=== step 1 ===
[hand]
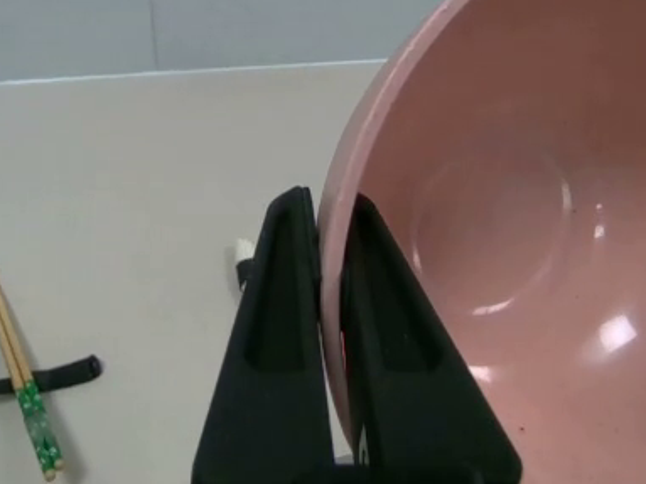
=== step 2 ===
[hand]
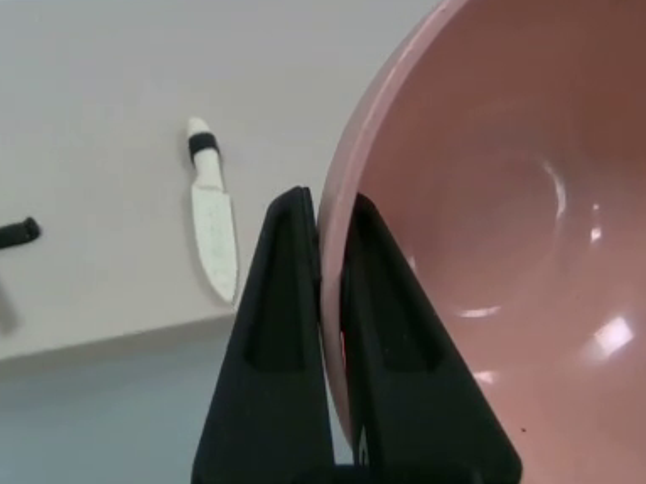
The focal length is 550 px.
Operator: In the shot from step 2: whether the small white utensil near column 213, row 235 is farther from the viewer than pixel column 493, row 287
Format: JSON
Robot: {"value": true}
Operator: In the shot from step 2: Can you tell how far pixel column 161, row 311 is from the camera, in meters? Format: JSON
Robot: {"value_m": 0.336}
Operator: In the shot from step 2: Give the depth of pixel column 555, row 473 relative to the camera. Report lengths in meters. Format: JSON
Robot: {"value_m": 0.147}
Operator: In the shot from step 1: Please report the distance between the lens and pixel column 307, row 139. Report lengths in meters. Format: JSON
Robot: {"value_m": 0.682}
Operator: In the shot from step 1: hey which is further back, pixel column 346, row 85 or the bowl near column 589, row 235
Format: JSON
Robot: {"value": "pixel column 346, row 85"}
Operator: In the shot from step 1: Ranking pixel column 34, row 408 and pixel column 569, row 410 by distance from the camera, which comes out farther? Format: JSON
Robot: {"value": "pixel column 34, row 408"}
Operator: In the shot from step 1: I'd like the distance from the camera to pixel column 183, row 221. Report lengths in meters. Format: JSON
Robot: {"value_m": 0.534}
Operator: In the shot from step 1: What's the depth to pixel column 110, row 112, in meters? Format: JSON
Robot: {"value_m": 0.669}
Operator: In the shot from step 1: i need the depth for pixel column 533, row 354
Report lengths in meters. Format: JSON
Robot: {"value_m": 0.177}
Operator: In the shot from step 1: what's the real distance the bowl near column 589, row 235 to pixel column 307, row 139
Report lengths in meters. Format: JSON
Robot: {"value_m": 0.528}
